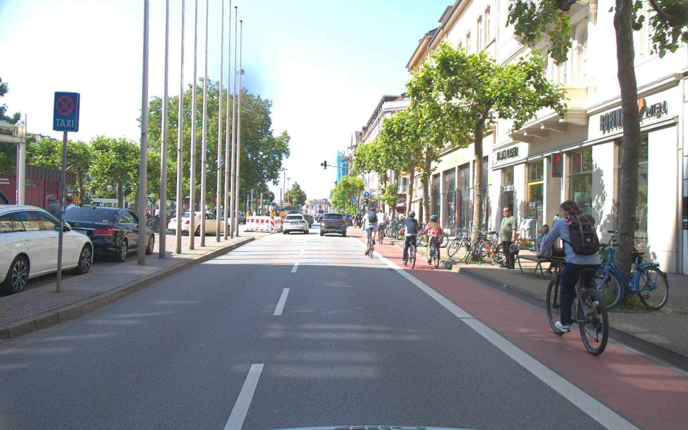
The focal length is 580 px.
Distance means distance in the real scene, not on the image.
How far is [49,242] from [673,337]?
10.7 m

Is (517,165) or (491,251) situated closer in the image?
(491,251)

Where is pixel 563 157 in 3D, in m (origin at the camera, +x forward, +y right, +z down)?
(22.69, 8.38, -2.04)

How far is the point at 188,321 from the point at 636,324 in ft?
20.7

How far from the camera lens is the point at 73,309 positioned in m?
8.54

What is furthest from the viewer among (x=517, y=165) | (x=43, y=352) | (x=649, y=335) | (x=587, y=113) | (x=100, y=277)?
(x=517, y=165)

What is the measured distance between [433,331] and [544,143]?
1899 centimetres

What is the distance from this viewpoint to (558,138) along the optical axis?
2341 cm

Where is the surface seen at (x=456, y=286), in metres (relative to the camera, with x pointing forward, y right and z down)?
(12.64, 2.34, 1.57)

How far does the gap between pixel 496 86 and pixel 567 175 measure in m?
8.11

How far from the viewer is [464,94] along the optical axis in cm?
1659

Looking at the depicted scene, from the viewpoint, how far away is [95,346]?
22.4 feet

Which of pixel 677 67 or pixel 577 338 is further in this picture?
pixel 677 67

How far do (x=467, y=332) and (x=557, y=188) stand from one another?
18249 millimetres

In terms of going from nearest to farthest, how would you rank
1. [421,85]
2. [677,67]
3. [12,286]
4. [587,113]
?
[12,286], [677,67], [421,85], [587,113]

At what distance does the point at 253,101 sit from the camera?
79.7 m

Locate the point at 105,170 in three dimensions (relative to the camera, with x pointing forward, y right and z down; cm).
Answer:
(3616, -1525, -243)

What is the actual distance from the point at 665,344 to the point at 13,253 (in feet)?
32.6

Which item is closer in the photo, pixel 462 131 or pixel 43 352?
pixel 43 352

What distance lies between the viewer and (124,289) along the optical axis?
10.7m

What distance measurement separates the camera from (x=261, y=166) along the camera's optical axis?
7369 centimetres

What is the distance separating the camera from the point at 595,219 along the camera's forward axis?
268 inches

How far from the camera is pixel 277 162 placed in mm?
75300
